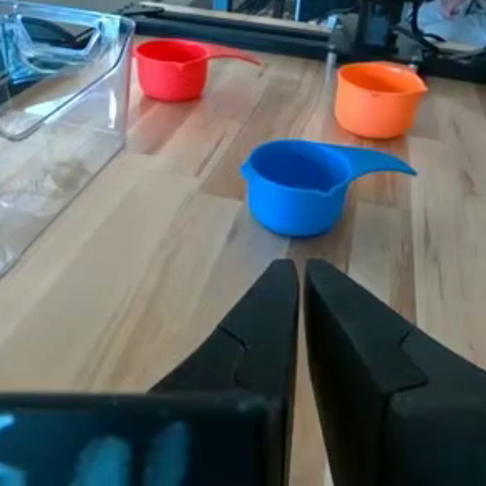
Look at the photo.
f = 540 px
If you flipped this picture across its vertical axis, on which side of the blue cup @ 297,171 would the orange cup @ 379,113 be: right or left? Left.
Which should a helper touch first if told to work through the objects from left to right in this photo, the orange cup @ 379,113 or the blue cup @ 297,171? The blue cup.
